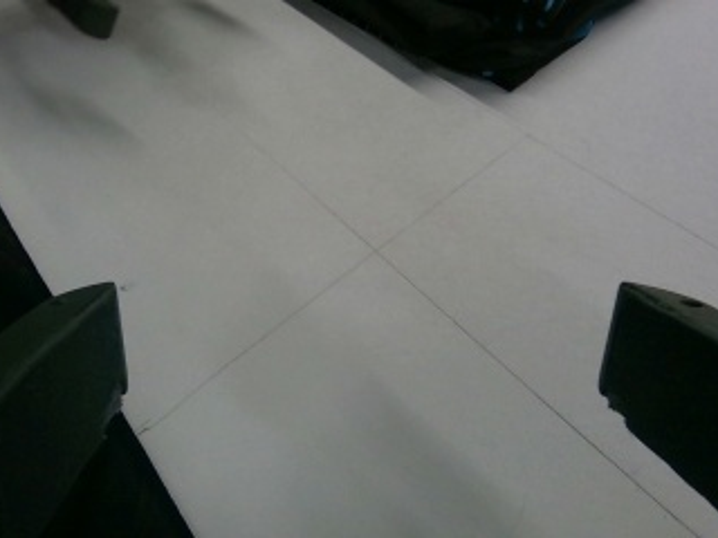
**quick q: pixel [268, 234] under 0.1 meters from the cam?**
no

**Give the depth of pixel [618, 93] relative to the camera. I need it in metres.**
0.238 meters

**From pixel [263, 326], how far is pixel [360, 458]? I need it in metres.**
0.058 meters

